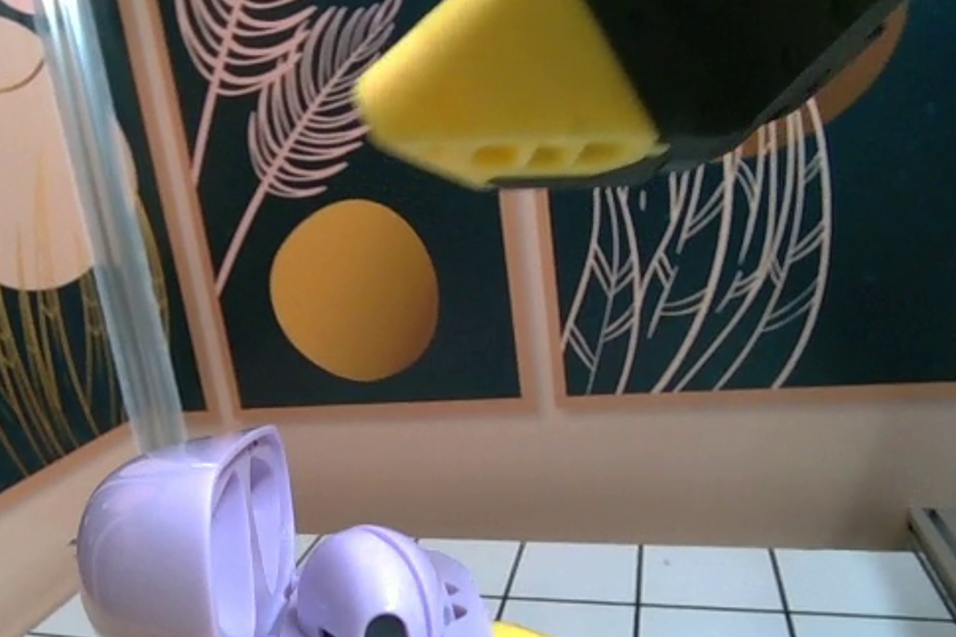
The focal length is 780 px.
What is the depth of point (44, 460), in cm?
74.3
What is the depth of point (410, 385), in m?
0.778
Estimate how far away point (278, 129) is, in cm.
74.5
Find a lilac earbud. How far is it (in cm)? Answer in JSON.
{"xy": [373, 604], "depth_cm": 6.0}
